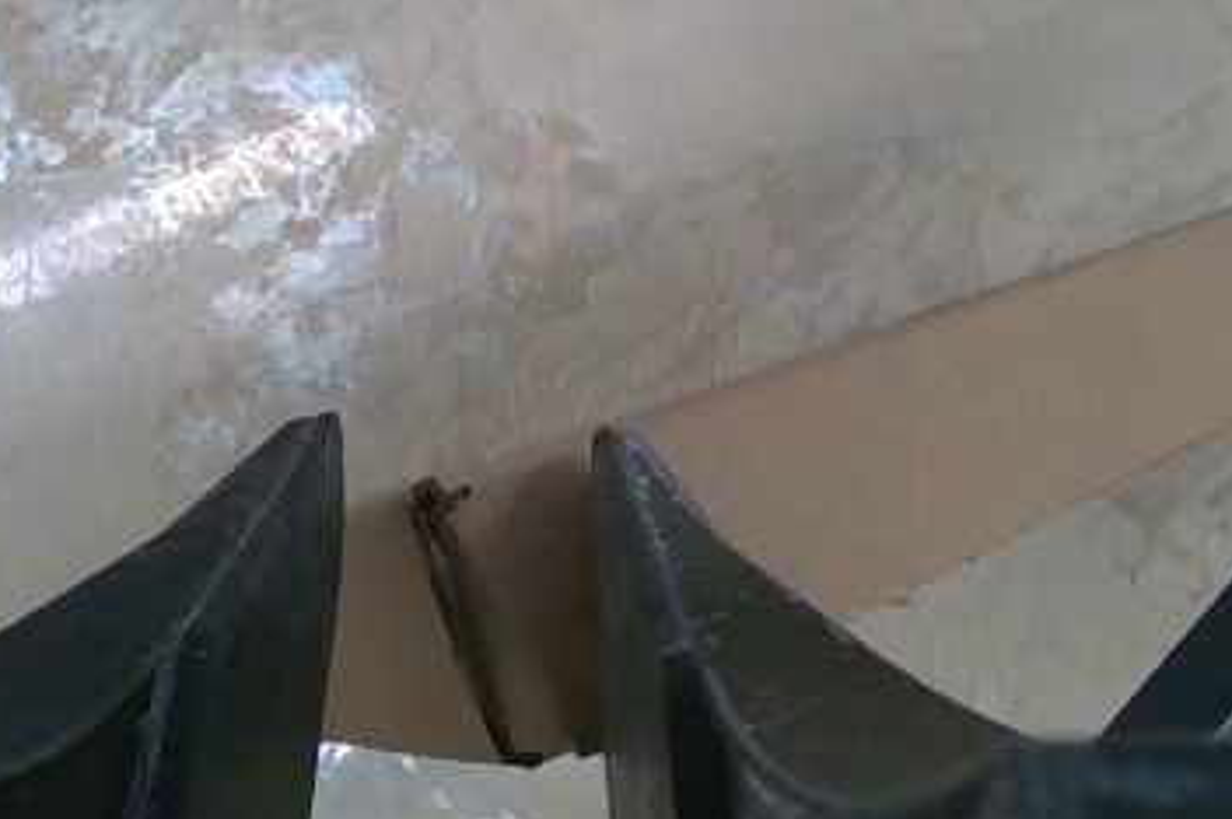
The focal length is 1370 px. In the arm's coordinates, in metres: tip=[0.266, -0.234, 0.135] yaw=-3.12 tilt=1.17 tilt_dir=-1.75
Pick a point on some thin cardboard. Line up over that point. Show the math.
Thin cardboard: at (876, 463)
Going straight down, the gripper lands at: (451, 459)
Gap right in the image ≈ 0.054 m
Gap up in the image ≈ 0.002 m
Image right, in the arm's axes = (cos(yaw), sin(yaw)) = (cos(-3.12), sin(-3.12)) = (-1.000, -0.022)
Image up, in the arm's axes = (-sin(yaw), cos(yaw)) = (0.022, -1.000)
Move = gap right × image right + gap up × image up = 0.054 × (-1.000, -0.022) + 0.002 × (0.022, -1.000) = (-0.054, -0.003) m
Goal = tip + move = (0.266, -0.234) + (-0.054, -0.003) = (0.212, -0.237) m
Distance to move = √((-0.054)² + (-0.003)²) = 0.054 m
Lined up before moving (within 0.02 m)? 0.054 ≥ 0.02, so no
